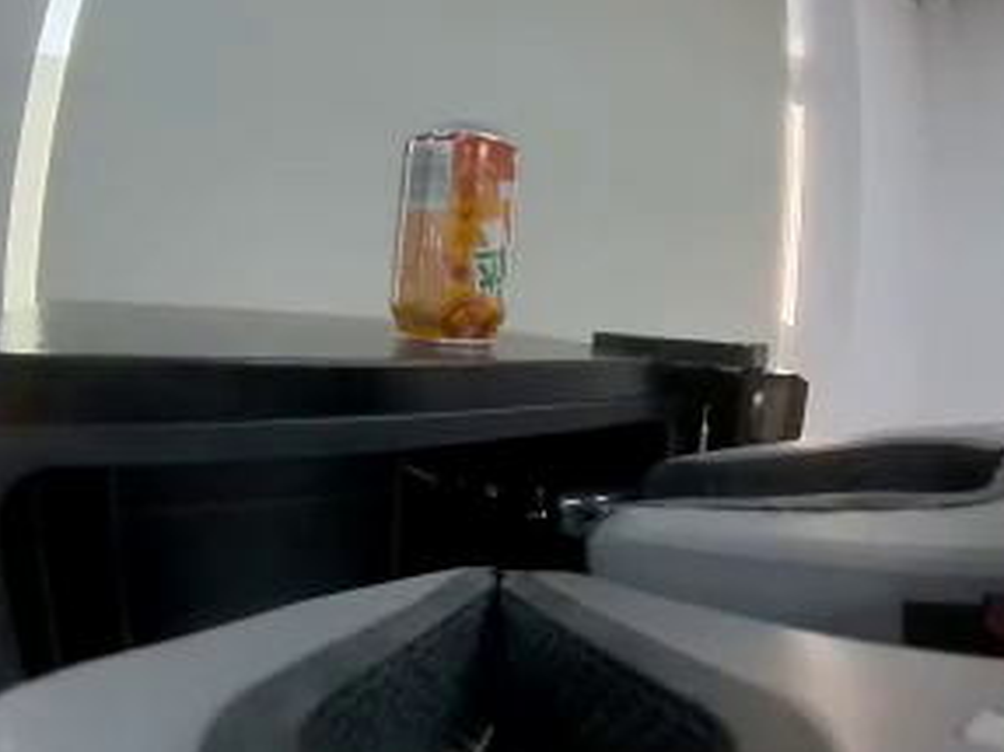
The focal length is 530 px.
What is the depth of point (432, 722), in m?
0.081
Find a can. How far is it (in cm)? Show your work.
Pixel: (456, 239)
Endpoints: (396, 230), (511, 239)
Size in pixels = √((511 − 396)² + (239 − 230)²) = 115 px
Actual size ≈ 6.0 cm
Depth = focal length × actual size ÷ size in pixels = 530 × 6.0 ÷ 115 = 27.7 cm
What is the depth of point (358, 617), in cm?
8.3
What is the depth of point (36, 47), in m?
0.478
